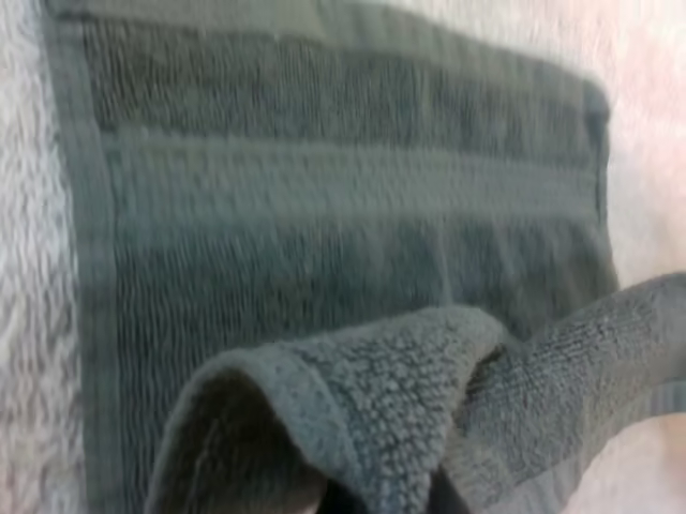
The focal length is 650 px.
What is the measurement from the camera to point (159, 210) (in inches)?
6.36

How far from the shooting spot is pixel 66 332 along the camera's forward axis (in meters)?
0.145

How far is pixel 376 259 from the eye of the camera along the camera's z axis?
0.701 ft

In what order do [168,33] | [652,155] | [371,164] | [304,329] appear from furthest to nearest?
[652,155], [371,164], [168,33], [304,329]

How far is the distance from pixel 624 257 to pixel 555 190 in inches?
3.36

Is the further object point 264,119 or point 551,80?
point 551,80

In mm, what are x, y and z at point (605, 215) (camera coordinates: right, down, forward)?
(132, -28, 348)

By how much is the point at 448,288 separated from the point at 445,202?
33 mm

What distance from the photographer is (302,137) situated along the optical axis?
7.62 inches

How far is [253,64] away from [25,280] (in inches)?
3.33

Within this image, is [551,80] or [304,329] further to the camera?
[551,80]

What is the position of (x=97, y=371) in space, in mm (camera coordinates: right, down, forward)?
(-59, 23, 150)

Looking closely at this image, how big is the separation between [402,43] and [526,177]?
9.3 centimetres

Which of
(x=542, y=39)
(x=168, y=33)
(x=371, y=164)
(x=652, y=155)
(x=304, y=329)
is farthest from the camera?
(x=652, y=155)

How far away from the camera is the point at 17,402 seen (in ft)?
0.450

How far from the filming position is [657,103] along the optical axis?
0.406m

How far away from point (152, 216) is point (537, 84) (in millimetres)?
204

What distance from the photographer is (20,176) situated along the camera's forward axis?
0.457 ft

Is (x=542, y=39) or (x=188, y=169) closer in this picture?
(x=188, y=169)

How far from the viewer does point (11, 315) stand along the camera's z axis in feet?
0.449

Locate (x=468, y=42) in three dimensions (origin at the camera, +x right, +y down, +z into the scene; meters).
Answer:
(0.044, -0.090, 0.260)

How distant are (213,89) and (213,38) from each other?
0.014 meters

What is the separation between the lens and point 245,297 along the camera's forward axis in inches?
5.27
